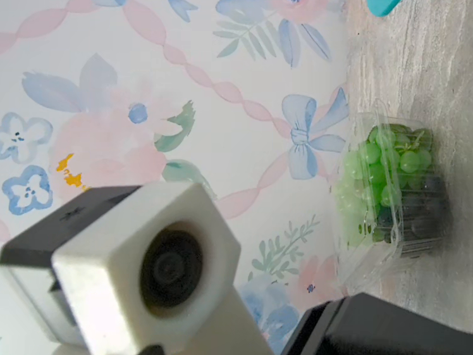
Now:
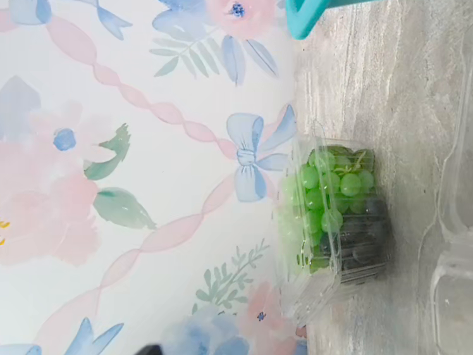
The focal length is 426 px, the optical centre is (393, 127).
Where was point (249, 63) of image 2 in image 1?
[303, 46]
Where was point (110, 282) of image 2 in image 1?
hidden
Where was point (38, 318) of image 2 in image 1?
hidden
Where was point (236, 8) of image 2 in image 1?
out of view
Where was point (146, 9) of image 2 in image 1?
out of view
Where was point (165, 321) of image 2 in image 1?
hidden
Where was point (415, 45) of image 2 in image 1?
out of view
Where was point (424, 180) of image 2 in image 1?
out of view
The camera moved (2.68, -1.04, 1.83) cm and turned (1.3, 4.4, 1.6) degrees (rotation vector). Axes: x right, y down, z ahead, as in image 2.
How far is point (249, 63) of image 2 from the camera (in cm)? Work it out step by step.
Same point in image 1: (303, 46)
Lens distortion: small, but non-square pixels can throw off triangulation
Depth ≈ 76.2 cm
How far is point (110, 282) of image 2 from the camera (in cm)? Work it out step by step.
Same point in image 1: hidden, so can't triangulate
Depth ≈ 63.1 cm
